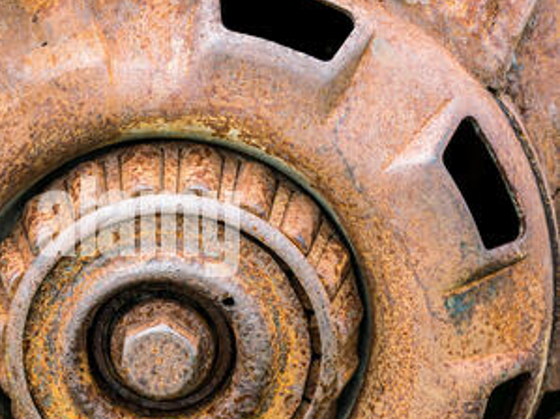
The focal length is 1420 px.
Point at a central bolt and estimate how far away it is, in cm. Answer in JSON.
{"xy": [162, 350], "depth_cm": 54.5}
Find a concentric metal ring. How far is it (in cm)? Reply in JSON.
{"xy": [214, 275], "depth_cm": 54.5}
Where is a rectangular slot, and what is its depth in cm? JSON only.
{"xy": [283, 17], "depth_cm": 57.3}
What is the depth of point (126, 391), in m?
0.57
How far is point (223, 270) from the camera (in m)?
0.55
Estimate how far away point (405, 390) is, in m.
0.57
